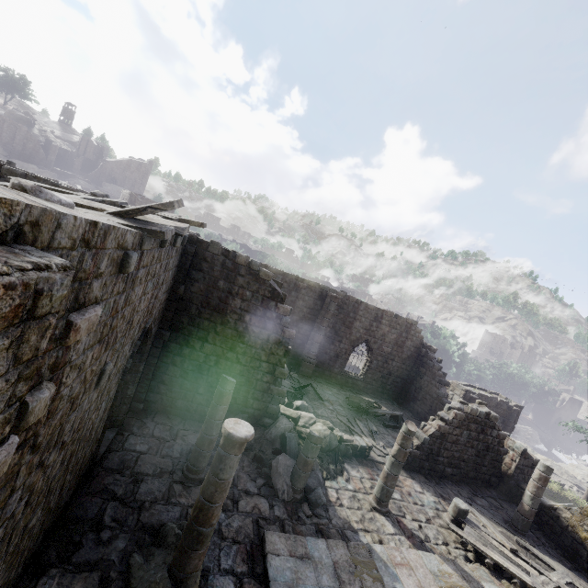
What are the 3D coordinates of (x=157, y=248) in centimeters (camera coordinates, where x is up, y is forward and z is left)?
(106, 683, 317)

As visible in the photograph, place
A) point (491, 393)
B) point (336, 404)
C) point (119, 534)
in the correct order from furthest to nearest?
point (491, 393) > point (336, 404) > point (119, 534)

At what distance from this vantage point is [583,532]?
12.4 meters

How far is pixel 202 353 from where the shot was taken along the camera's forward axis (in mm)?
11492

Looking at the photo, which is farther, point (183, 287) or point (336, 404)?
point (336, 404)

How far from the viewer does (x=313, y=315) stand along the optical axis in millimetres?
22406

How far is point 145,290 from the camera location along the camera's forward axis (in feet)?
23.3

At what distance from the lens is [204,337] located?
1145 centimetres

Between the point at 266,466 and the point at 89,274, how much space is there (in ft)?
31.6

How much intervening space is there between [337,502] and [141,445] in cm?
701

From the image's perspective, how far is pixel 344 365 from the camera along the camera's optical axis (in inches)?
925

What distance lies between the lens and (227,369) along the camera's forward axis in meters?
11.8

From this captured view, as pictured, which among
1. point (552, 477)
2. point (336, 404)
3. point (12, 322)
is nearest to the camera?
point (12, 322)

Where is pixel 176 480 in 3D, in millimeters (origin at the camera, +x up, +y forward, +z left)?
(-5584, 8781, 3499)

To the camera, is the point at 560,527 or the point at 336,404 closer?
the point at 560,527

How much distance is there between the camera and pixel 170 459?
946 centimetres

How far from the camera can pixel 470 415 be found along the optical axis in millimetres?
14625

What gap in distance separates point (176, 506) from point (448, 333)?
70.6 metres

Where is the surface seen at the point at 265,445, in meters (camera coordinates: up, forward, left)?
(-5.89, 11.45, 1.09)

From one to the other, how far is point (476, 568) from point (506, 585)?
89 cm

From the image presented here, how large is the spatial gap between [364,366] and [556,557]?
13914 millimetres

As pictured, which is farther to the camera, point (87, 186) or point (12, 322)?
point (87, 186)

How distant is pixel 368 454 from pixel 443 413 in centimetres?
427
